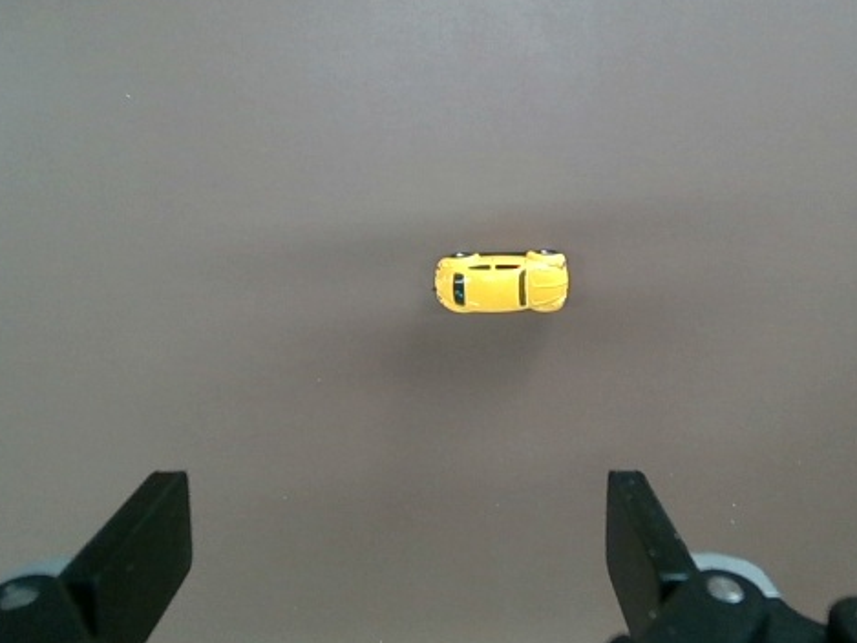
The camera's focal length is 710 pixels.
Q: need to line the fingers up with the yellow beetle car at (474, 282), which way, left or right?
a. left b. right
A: b
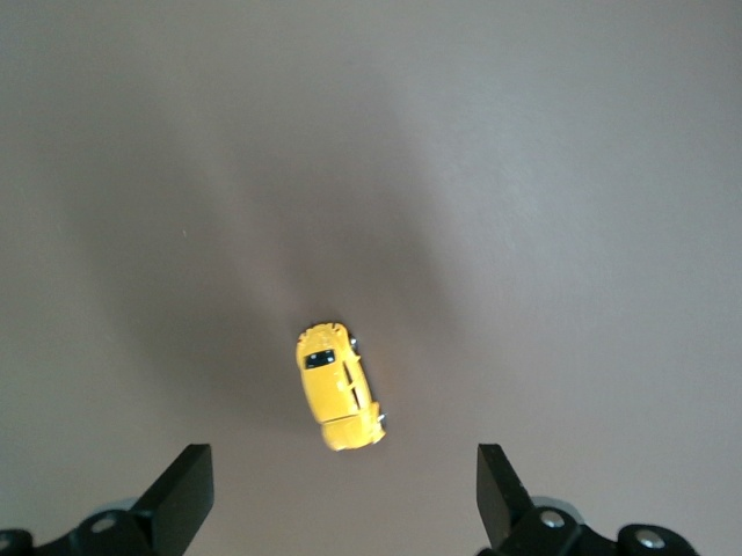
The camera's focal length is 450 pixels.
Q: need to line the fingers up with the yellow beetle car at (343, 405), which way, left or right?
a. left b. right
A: a
